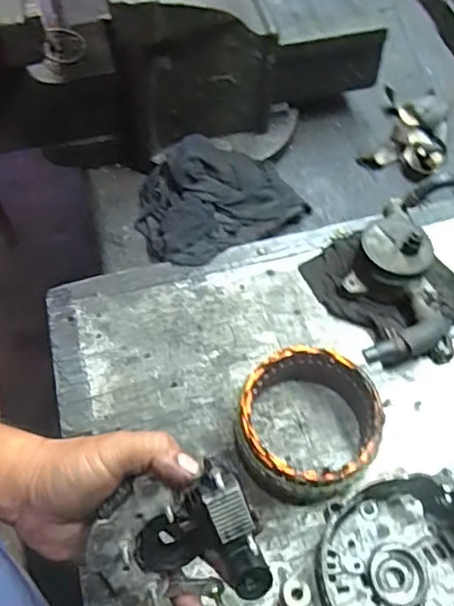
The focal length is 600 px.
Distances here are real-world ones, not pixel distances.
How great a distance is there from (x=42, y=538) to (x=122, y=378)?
24.2 cm

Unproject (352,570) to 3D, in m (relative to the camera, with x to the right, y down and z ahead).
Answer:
(0.107, 0.229, 0.534)

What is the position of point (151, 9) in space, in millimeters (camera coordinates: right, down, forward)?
(-76, -292, 586)

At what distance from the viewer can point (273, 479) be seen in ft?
1.79

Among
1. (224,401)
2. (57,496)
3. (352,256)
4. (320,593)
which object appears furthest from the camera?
(352,256)

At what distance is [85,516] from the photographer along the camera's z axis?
0.42m

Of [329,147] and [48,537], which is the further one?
[329,147]

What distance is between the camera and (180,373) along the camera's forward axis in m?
0.64

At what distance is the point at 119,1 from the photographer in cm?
57.4

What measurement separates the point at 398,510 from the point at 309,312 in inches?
8.74

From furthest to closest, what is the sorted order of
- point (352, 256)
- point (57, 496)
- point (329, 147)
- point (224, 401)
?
point (329, 147)
point (352, 256)
point (224, 401)
point (57, 496)

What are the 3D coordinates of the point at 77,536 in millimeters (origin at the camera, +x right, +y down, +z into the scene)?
(-104, 160, 419)

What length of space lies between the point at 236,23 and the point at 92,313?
0.36 m

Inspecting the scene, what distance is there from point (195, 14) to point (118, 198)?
25.7cm

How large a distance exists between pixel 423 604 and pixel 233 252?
0.41 metres

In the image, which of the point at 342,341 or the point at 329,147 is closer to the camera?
the point at 342,341

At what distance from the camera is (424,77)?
0.94 meters

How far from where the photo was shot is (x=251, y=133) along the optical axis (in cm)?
79.9

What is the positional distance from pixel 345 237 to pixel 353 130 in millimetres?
229

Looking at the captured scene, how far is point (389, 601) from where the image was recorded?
0.52 metres

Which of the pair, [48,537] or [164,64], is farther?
[164,64]

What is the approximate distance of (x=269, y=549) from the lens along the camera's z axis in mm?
561

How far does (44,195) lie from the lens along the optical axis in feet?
5.75
